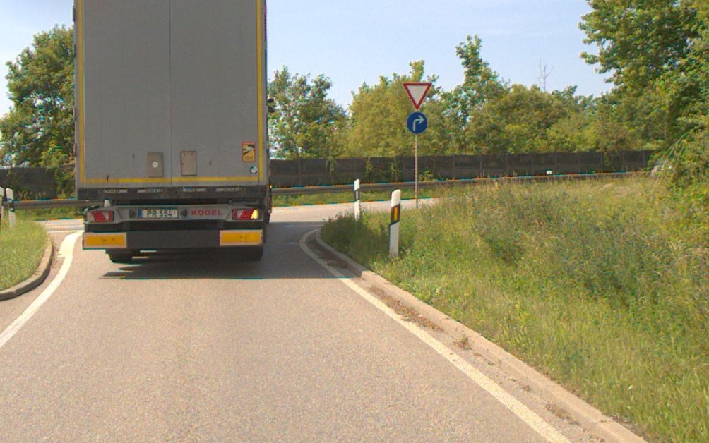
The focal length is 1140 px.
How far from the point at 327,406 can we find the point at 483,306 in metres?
3.94

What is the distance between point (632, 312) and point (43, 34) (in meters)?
51.4

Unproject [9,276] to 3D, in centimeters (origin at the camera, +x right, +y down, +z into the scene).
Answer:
(-414, 64, 1347)

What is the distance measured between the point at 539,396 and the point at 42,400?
10.4 ft

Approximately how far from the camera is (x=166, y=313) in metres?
11.3

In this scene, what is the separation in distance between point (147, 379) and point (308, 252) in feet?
36.8

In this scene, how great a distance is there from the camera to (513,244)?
1628cm

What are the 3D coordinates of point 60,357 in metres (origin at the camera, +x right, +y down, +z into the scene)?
(-2.26, 1.01, 8.69)

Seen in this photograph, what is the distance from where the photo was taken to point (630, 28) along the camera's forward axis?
31.5 meters

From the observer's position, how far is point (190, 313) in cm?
1127

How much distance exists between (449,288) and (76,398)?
5.28m

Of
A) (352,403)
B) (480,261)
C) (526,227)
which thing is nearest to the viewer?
(352,403)

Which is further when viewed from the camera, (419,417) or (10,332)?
(10,332)

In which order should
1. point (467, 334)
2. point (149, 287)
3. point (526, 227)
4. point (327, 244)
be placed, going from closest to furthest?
point (467, 334) → point (149, 287) → point (526, 227) → point (327, 244)

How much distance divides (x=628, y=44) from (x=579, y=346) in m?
26.0

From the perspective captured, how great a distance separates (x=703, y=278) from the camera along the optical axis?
11478 millimetres

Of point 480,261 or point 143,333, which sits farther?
point 480,261

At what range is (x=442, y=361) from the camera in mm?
8763

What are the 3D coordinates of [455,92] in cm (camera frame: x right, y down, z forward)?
(629, -777, 7198)

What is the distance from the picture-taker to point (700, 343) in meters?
9.41

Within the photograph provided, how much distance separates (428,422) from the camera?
22.0 feet

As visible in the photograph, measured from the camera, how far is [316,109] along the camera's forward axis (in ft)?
197

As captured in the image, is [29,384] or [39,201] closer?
[29,384]
